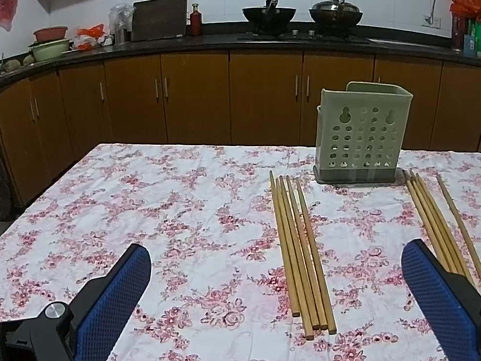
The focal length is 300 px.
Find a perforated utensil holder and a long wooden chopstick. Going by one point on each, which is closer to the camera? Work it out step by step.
Perforated utensil holder: at (360, 130), depth ≈ 42.6 cm
Long wooden chopstick: at (306, 214), depth ≈ 38.2 cm
Comparison: 38.2 < 42.6
Answer: long wooden chopstick
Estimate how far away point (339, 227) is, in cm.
36.2
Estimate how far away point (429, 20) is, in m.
1.883
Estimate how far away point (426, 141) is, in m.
1.669
